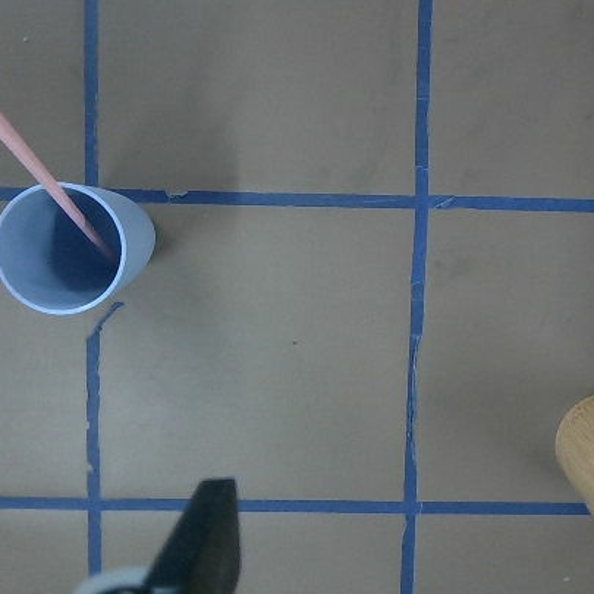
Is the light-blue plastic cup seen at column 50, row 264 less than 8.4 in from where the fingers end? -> No
